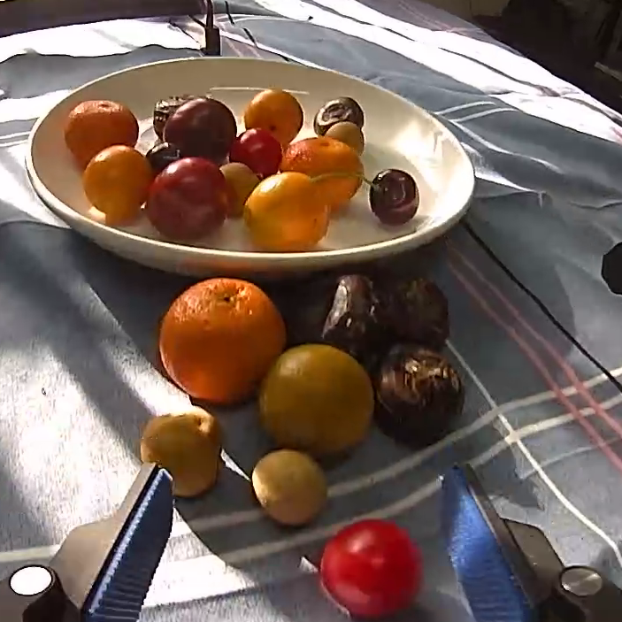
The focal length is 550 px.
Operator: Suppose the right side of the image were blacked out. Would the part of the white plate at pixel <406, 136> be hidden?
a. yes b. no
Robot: a
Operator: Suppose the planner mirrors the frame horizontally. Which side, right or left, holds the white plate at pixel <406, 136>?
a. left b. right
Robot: a
